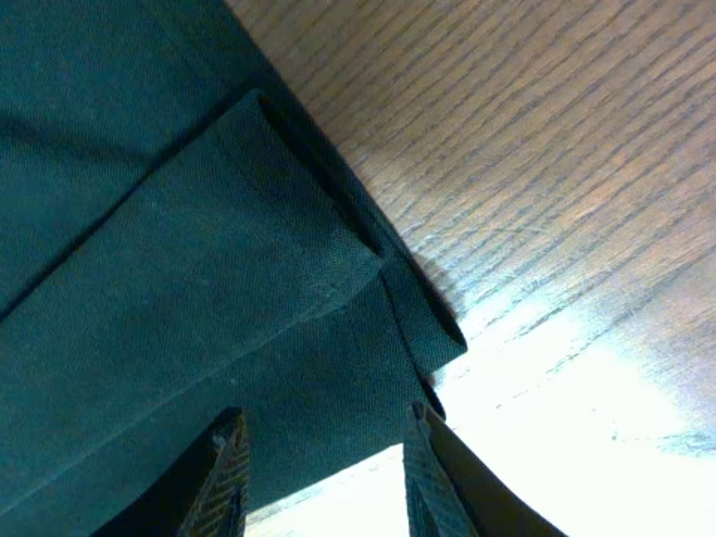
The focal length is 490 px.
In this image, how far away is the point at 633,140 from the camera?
0.139 m

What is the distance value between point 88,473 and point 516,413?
170mm

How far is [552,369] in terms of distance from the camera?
0.161 meters

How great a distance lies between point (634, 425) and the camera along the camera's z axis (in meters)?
0.164

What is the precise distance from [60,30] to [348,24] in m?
0.089

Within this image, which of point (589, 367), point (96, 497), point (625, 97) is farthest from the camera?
point (96, 497)

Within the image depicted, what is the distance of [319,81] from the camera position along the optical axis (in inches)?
5.53

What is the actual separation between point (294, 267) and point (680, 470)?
0.144 metres

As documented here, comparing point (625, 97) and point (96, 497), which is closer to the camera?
point (625, 97)

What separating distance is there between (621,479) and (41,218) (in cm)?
21.9

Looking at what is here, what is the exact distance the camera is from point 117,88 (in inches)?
5.71

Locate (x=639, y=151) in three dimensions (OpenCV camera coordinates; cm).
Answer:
(7.8, -3.3, 13.9)

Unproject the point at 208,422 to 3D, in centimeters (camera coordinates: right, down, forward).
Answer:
(-5.7, 5.8, 17.9)

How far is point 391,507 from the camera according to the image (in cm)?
18.3

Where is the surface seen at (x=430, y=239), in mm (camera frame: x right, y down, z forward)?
(22, -9, 152)

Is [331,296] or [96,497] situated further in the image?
[96,497]

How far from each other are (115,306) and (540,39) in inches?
6.27

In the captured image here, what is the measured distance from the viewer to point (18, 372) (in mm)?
179

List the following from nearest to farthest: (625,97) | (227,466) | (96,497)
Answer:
(227,466) → (625,97) → (96,497)

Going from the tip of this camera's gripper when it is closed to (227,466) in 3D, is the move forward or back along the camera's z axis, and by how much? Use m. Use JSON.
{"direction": "back", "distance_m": 0.020}

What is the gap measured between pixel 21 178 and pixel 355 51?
120mm

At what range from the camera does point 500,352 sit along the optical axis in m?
0.161

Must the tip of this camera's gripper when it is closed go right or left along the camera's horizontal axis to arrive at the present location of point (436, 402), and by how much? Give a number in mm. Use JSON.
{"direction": "right", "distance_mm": 34}

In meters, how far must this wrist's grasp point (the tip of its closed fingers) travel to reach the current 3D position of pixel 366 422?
0.081

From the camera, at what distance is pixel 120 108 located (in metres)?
0.147

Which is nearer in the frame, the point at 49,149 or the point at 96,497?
the point at 49,149

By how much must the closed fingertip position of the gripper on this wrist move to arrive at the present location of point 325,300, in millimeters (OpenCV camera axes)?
(-4, -24, 64)
